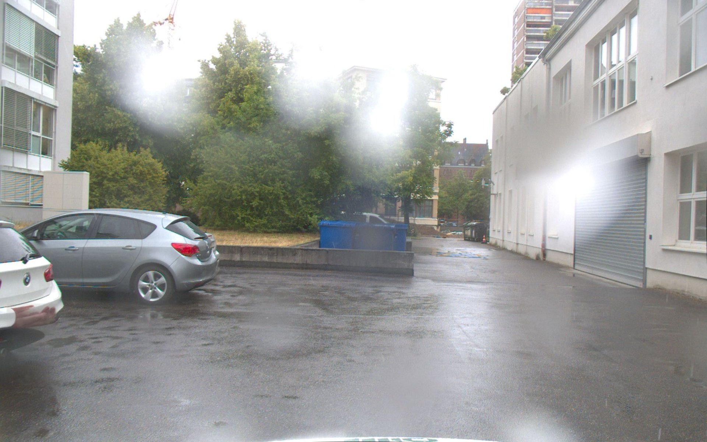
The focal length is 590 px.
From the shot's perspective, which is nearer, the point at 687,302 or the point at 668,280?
the point at 687,302

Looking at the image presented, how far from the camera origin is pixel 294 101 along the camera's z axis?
23194mm

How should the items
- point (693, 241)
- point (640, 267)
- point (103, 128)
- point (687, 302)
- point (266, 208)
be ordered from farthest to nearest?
point (103, 128) > point (266, 208) > point (640, 267) > point (693, 241) > point (687, 302)

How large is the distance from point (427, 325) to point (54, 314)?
16.8 ft

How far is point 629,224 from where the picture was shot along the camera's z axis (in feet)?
53.7

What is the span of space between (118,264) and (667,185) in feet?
40.0

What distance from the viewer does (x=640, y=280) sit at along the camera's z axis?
611 inches

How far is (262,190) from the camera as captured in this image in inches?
915

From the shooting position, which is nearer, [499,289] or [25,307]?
[25,307]

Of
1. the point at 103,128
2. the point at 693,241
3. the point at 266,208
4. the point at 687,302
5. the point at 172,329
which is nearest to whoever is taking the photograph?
the point at 172,329

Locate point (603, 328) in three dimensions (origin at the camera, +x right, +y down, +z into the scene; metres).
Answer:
(3.57, 1.55, 8.70)

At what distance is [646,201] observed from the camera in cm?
1517

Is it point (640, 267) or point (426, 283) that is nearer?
point (426, 283)

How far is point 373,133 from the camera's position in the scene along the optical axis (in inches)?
974

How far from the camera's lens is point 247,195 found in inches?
931

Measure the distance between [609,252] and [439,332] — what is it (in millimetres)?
11482

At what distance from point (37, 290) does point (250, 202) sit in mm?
18685

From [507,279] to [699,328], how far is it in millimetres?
7458

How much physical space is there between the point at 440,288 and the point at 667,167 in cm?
621

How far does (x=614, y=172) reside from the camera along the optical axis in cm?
1766

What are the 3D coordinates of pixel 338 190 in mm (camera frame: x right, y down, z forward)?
(-847, -1036, 24237)

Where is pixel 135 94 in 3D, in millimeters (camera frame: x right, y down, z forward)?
(-13931, -7281, 36982)

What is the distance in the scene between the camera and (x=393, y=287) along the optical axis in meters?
13.1
